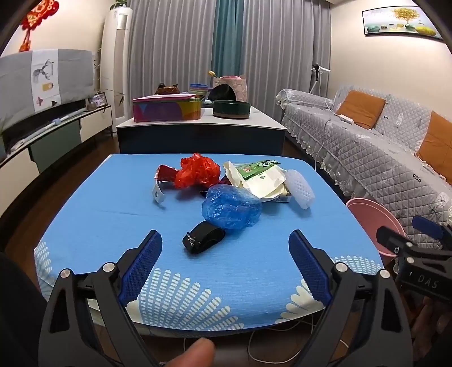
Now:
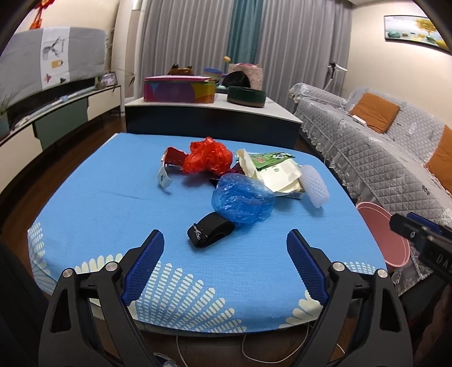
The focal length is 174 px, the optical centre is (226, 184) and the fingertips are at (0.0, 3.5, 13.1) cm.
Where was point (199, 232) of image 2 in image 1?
[192, 239]
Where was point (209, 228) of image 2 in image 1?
[201, 235]
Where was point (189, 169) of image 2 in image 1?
[181, 184]
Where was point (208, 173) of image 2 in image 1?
[199, 186]
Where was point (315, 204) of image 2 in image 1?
[302, 205]
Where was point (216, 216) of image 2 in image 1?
[207, 224]
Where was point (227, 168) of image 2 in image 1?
[216, 180]
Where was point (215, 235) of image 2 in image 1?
[208, 242]
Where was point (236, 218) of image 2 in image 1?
[225, 224]
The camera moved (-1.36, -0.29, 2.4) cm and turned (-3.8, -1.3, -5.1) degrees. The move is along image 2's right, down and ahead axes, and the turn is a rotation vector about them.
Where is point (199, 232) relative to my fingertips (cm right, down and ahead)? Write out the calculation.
Same point in image 1: (192, 239)
Lens distortion: small
Corrected for the turn = (192, 239) rotated by (3.8, 1.3, 5.1) degrees = (193, 223)
Parallax in y = 223 - 232 = -9 px, too small to triangulate
Depth ≈ 21.1 cm
Right of the camera ≈ -3.4 cm
Down from the camera ≈ 6.0 cm
Offset = (right, down, depth) - fingertips = (-3.4, 6.0, 21.1) - (0.0, 3.5, 13.1) = (-3.4, 2.5, 8.0) cm
Would the fingertips close on that exact spot? no
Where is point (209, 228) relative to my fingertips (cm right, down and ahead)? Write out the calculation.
Same point in image 1: (201, 235)
Lens distortion: small
Corrected for the turn = (201, 235) rotated by (3.8, 1.3, 5.1) degrees = (202, 220)
Parallax in y = 220 - 228 = -8 px, too small to triangulate
Depth ≈ 21.3 cm
Right of the camera = (x - centre x) · depth / focal length = (209 - 226) · 21.3 / 174 = -2.1 cm
Down from the camera = (y - centre y) · depth / focal length = (228 - 184) · 21.3 / 174 = 5.4 cm
Offset = (right, down, depth) - fingertips = (-2.1, 5.4, 21.3) - (0.0, 3.5, 13.1) = (-2.1, 1.9, 8.2) cm
Would the fingertips close on that exact spot? no
